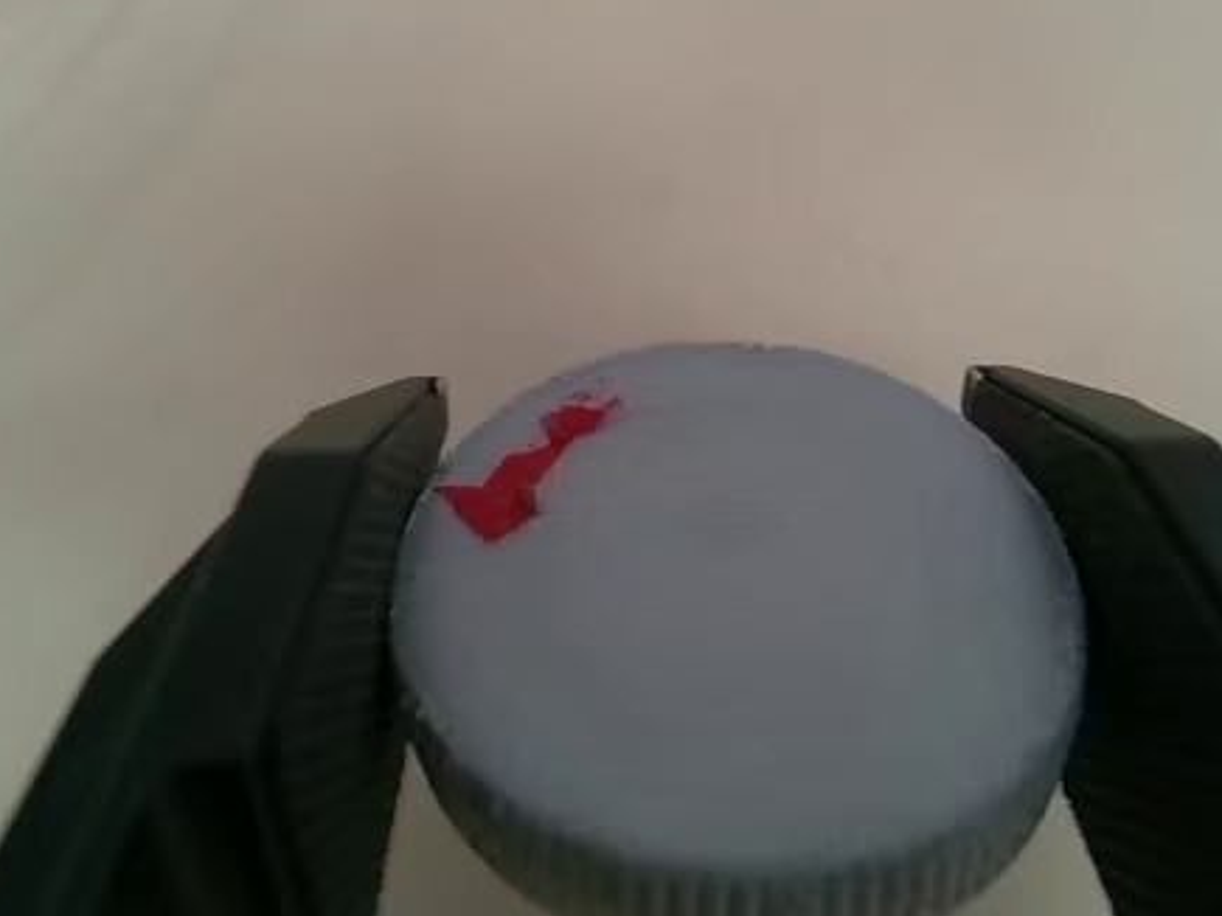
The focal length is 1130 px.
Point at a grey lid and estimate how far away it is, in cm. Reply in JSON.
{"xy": [743, 709], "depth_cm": 6.7}
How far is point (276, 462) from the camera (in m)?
0.08
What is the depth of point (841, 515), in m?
0.08
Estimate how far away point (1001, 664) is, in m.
0.07
